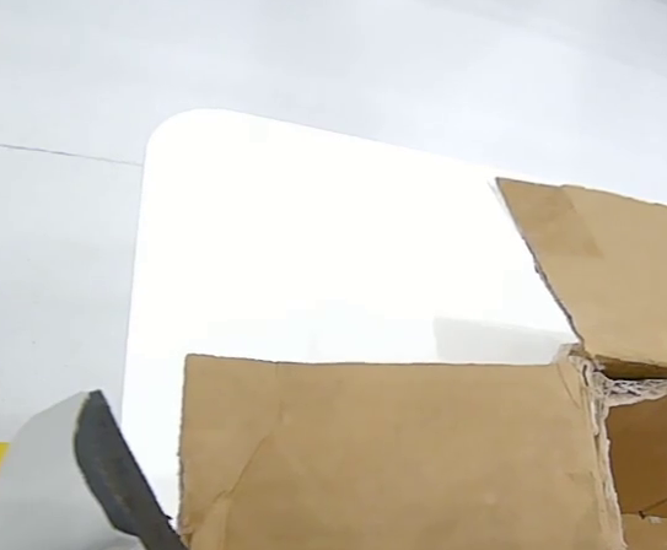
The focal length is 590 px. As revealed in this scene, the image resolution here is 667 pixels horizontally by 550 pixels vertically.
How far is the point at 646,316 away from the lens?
0.205 meters

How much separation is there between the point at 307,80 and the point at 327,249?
128.8cm

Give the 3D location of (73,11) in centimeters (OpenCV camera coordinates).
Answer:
(-57.1, -57.4, 154.2)

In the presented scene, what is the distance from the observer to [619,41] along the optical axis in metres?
2.166

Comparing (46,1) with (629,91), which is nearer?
(46,1)

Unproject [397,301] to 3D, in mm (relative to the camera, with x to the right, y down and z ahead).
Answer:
(40, 16, 379)

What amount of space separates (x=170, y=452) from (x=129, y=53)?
1.387 m

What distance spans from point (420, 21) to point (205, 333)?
176.3 cm

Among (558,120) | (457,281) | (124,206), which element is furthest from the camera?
(558,120)

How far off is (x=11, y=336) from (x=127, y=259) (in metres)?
0.236

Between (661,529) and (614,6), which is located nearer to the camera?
(661,529)

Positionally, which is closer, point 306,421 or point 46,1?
point 306,421

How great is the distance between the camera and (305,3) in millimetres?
1786

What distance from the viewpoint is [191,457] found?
15.2 cm

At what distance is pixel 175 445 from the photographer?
293mm

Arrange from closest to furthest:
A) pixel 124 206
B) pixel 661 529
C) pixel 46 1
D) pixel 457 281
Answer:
1. pixel 661 529
2. pixel 457 281
3. pixel 124 206
4. pixel 46 1

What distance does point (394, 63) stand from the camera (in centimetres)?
172.8

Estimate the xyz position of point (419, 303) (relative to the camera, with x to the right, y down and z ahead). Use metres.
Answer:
(0.055, 0.018, 0.382)

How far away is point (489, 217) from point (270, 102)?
1153 mm

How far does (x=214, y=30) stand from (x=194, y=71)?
0.171 m

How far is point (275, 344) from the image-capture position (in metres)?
0.340

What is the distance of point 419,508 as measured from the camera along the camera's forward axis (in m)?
0.138

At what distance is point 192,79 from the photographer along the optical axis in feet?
4.929
